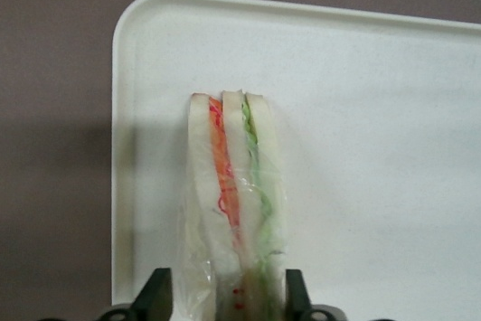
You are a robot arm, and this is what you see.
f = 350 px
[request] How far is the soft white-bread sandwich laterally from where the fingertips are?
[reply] Close to 0.3 cm right.
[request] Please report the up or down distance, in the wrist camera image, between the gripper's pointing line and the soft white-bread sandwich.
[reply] Shift 2.1 cm up to line up.
